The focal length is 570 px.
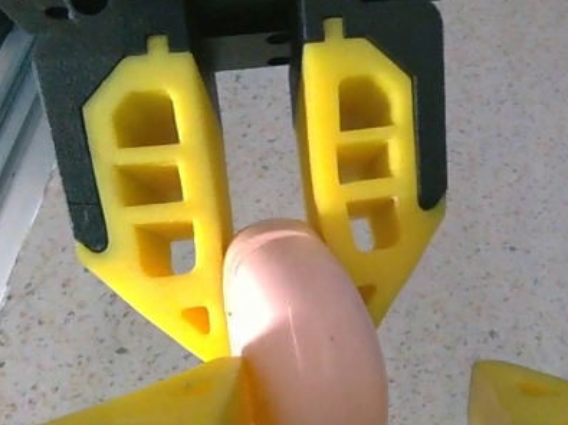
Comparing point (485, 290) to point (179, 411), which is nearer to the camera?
point (179, 411)

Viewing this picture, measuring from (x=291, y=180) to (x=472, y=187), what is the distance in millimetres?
133

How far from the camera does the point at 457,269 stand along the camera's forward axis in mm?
365

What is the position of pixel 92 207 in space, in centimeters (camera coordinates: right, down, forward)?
(-3.3, -0.1, 10.3)

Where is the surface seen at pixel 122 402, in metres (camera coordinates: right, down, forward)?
(-0.021, 0.025, 0.079)

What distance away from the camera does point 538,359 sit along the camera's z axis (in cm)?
35.2

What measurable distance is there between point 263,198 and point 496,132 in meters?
0.19

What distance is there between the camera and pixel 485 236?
0.38 meters

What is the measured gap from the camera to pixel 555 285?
1.233 ft

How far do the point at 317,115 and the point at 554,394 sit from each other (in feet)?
0.19

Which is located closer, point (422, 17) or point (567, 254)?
point (422, 17)

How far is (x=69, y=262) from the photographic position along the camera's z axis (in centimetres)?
31.7

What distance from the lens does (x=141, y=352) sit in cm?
30.7

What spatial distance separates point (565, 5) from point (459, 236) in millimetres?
287

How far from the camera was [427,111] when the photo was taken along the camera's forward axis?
0.10 meters

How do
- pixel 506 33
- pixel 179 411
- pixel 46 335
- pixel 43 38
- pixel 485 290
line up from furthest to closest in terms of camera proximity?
pixel 506 33
pixel 485 290
pixel 46 335
pixel 43 38
pixel 179 411

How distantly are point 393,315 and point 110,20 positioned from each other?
280mm

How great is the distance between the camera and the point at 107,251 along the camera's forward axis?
0.10 m

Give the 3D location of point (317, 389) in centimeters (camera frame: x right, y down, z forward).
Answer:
(0.5, 2.6, 8.4)

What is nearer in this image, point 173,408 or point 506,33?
point 173,408

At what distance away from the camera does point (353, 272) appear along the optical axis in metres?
0.11

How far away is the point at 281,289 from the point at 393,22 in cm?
5.1

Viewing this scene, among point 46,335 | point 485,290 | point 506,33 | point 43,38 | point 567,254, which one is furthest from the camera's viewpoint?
point 506,33
